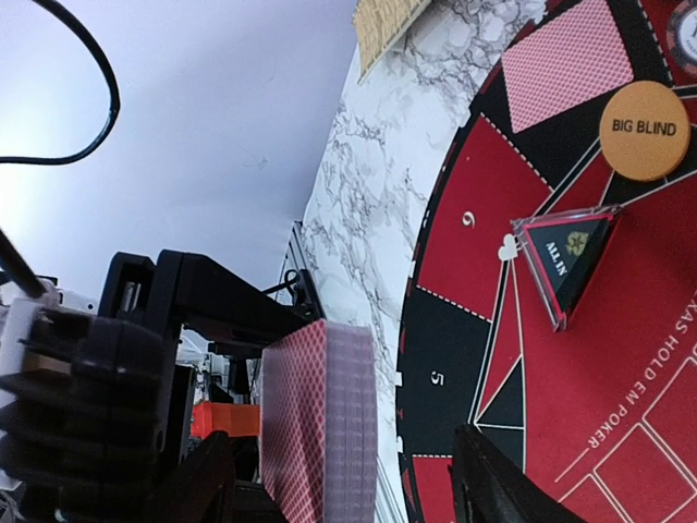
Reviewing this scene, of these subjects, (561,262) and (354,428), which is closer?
(354,428)

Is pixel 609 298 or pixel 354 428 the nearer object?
pixel 354 428

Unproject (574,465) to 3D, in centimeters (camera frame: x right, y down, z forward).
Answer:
(11.8, 10.4, 14.3)

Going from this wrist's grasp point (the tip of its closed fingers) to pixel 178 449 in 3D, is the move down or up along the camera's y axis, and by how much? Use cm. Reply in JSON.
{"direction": "down", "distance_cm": 2.7}

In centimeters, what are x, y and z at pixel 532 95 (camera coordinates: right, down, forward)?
(11.7, -9.9, 19.4)

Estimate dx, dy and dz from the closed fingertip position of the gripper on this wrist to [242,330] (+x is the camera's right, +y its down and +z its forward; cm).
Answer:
(-3.7, -2.5, 4.1)

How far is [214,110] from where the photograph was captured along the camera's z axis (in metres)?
0.511

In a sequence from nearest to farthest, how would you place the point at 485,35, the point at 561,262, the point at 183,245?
the point at 561,262 < the point at 485,35 < the point at 183,245

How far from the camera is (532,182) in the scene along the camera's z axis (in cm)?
19.5

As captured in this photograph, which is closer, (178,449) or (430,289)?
(178,449)

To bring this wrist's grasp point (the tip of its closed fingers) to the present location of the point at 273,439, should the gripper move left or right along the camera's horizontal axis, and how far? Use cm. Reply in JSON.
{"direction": "left", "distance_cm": 2.6}

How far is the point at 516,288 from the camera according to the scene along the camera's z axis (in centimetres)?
20.2

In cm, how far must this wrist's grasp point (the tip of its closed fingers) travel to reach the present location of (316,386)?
2.0

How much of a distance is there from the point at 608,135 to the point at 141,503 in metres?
0.209

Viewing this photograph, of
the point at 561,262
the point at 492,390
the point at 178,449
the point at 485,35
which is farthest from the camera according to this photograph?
the point at 485,35

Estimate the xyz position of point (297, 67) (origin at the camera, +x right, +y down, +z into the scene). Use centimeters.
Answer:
(-6.1, -28.1, 50.4)

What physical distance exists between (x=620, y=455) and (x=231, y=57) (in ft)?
1.911

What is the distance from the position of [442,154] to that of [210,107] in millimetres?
380

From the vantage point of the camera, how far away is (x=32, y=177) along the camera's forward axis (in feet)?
1.527

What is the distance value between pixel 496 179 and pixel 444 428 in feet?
0.576

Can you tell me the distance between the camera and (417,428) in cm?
27.3

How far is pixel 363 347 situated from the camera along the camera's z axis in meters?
0.097

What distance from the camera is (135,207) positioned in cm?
56.7

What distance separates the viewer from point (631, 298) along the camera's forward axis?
0.437ft

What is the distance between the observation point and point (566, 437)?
0.152 metres

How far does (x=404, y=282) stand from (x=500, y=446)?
16.1cm

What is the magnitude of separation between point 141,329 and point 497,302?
0.682 ft
